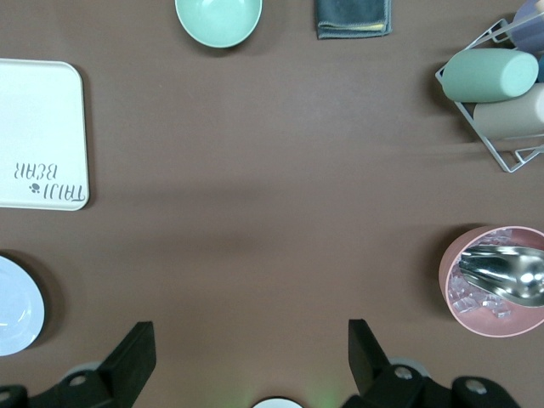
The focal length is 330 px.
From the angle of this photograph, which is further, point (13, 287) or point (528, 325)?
point (13, 287)

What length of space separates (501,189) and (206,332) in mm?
632

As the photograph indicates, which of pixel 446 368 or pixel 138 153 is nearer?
pixel 138 153

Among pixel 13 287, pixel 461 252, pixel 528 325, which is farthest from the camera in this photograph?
pixel 13 287

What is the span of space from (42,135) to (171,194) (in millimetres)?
257

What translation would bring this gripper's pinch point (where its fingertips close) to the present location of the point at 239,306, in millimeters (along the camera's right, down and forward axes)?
(-59, 142, 494)

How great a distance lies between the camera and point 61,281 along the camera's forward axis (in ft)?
2.158

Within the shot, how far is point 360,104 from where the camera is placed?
22.73 inches

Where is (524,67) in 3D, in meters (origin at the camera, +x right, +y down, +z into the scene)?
(0.322, -0.177, 0.419)

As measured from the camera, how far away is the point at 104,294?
660mm

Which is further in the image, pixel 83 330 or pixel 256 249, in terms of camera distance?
pixel 83 330

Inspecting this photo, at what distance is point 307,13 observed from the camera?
0.551 metres

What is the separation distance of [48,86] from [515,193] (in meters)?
0.870

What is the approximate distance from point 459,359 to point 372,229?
13.31 inches

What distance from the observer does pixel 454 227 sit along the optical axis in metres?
0.616

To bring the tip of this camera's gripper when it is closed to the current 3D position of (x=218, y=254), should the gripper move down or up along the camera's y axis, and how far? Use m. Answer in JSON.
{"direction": "down", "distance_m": 0.035}

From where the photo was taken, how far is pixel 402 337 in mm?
663

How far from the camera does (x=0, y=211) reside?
63.1cm

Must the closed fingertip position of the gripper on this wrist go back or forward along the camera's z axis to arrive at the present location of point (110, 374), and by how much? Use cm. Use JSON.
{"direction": "back", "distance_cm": 5.2}

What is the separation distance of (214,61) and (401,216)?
0.438m

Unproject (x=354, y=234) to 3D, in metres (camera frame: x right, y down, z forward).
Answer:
(0.153, 0.055, 0.623)

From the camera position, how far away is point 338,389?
0.690 metres

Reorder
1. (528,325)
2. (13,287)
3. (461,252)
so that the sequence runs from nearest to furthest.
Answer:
(461,252)
(528,325)
(13,287)

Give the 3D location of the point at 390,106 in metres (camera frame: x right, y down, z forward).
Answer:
(0.205, -0.174, 0.577)

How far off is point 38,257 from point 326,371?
0.627 meters

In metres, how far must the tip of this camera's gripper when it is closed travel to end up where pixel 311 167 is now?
0.463

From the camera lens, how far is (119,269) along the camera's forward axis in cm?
64.9
